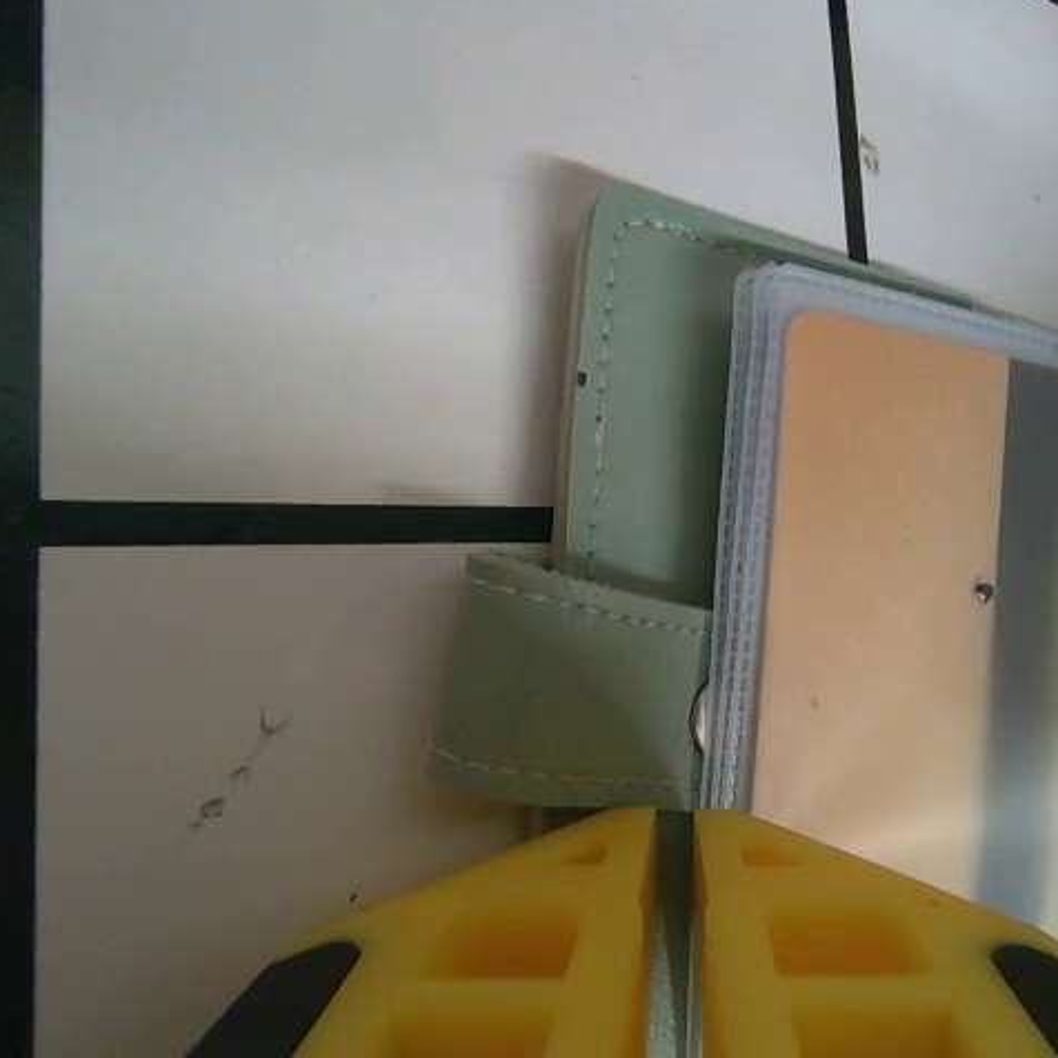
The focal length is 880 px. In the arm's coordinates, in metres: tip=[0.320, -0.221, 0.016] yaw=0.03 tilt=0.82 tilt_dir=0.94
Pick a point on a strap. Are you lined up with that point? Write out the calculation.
Strap: at (574, 674)
Spot straight below the gripper: (639, 838)
Gap right in the image ≈ -0.014 m
Gap up in the image ≈ 0.019 m
Image right, in the arm's axes = (cos(yaw), sin(yaw)) = (cos(0.03), sin(0.03)) = (1.000, 0.030)
Image up, in the arm's axes = (-sin(yaw), cos(yaw)) = (-0.030, 1.000)
Move = gap right × image right + gap up × image up = -0.014 × (1.000, 0.030) + 0.019 × (-0.030, 1.000) = (-0.015, 0.019) m
Target = tip + move = (0.320, -0.221) + (-0.015, 0.019) = (0.305, -0.202) m
Distance to move = √((-0.015)² + 0.019²) = 0.024 m
Lined up (within 0.02 m)? 0.024 ≥ 0.02, so no
